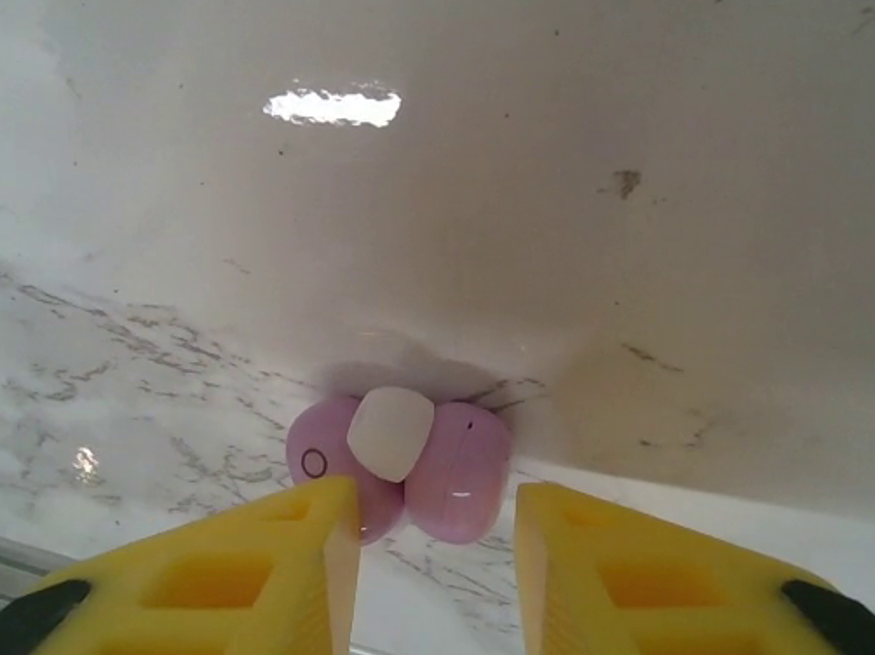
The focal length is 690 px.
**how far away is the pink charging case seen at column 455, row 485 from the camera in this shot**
I'd estimate 3.6 inches.

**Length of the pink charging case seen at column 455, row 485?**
I make the pink charging case seen at column 455, row 485 about 0.8 inches.

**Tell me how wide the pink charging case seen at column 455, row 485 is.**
Close to 0.5 inches.

